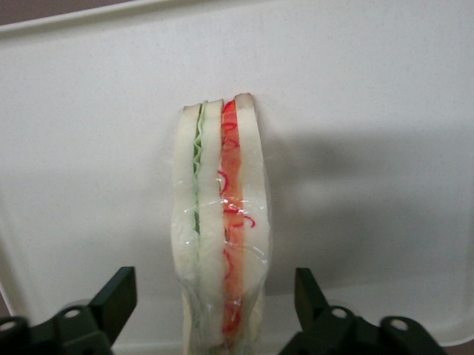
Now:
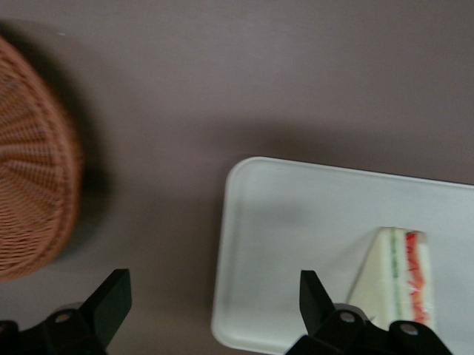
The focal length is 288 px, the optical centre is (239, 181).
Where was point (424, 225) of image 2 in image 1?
[252, 83]
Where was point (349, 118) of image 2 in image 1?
out of view
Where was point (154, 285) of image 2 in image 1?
out of view
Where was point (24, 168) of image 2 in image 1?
out of view
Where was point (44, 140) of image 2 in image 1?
out of view
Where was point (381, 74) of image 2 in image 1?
out of view
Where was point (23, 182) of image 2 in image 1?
out of view
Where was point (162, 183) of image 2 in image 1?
out of view
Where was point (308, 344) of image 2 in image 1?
on the gripper
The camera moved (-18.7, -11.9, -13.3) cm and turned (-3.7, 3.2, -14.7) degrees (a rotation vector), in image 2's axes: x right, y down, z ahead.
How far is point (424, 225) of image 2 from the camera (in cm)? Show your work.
In image 1: (252, 83)
Lens distortion: small
Corrected for the turn = (252, 83) rotated by (3.7, -3.2, 14.7) degrees = (264, 67)
Shift in x = 264 - 424 = -160 px
Pixels from centre = 264 - 239 = 25 px
Depth = (focal length · move right - pixels from centre · move ahead) / shift = (288 · (-18.7) - 25 · (-13.3)) / (-160) = (-5385.6 - (-332.5)) / (-160) = -5053.1 / (-160) = 31.6 cm
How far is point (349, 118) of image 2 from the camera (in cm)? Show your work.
In image 1: out of view, so can't triangulate
Depth ≈ 28.7 cm
